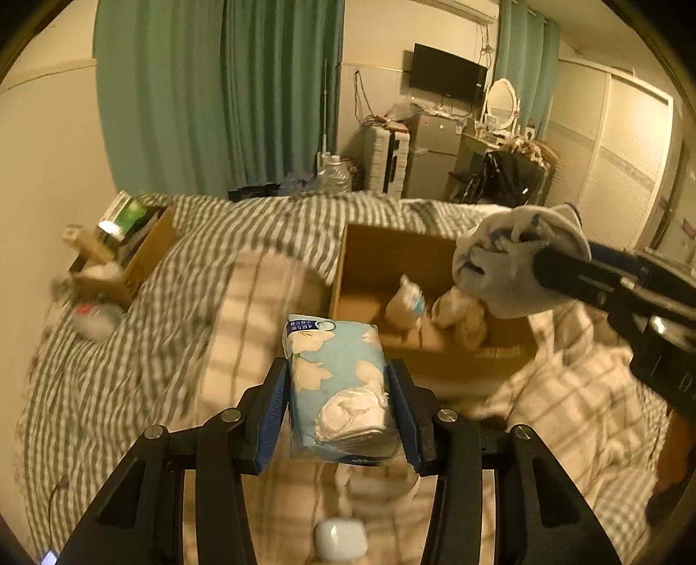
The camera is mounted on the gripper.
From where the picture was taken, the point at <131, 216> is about 36.9 cm away.
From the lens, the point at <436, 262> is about 35.9 cm away.
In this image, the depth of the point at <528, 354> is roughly 21.0 cm.
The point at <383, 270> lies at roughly 37.5 cm from the camera.
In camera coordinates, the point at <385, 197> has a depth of 57.9 cm.
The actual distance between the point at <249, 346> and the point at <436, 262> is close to 26.8 cm.
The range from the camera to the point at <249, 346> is 27.3 cm.
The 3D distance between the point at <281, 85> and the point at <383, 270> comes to 213.1 cm.
